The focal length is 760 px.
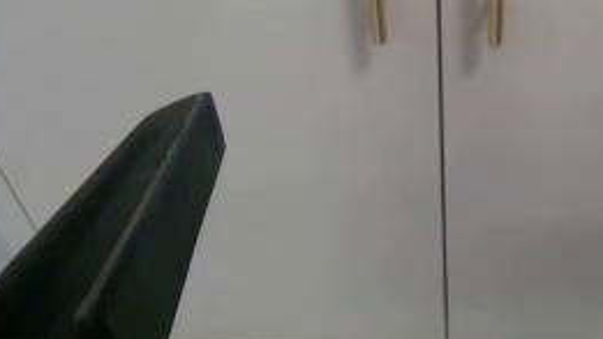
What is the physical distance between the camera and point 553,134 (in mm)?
579

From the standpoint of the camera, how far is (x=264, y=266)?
2.520 ft

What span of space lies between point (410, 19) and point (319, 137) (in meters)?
0.141

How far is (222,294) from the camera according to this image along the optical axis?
2.677 feet

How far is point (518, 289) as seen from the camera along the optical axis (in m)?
0.731

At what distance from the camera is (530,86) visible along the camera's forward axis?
0.550 m

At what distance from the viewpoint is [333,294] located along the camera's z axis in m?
0.782

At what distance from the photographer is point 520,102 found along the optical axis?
1.845 feet

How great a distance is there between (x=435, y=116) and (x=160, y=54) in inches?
8.50

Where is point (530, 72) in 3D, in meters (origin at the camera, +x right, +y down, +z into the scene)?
(0.170, -0.073, 0.541)

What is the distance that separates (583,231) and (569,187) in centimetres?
6.2

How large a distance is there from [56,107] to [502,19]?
1.241ft

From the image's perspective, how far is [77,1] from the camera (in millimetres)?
580

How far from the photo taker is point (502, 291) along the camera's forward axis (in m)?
0.738

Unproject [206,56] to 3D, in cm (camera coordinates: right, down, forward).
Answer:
(-6.9, -8.6, 59.1)

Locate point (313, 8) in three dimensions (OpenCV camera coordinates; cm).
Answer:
(1.0, -11.5, 54.0)
